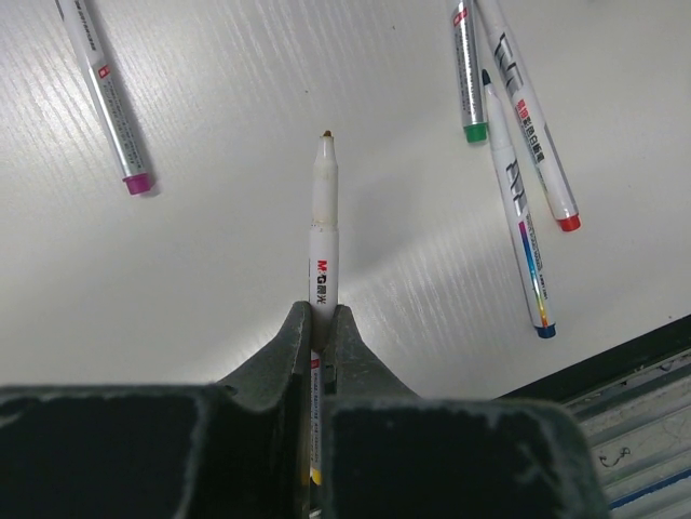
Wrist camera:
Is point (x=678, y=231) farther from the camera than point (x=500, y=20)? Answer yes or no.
yes
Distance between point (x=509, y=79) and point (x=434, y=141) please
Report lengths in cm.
approximately 4.2 centimeters
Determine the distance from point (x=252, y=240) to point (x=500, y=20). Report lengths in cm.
approximately 14.9 centimeters
